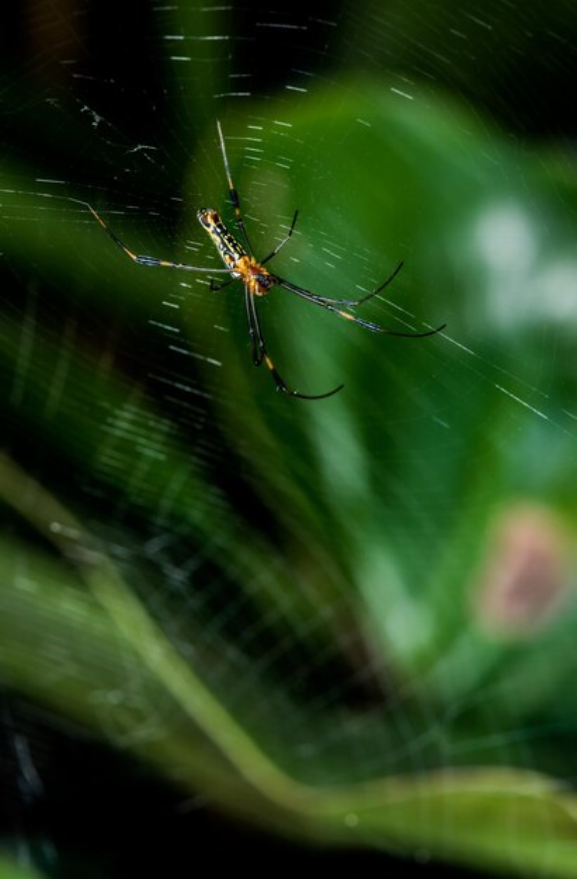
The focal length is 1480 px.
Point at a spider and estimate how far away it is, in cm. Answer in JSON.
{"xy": [261, 278], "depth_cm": 45.9}
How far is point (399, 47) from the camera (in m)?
0.378
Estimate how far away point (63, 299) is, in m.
0.436
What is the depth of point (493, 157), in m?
0.373
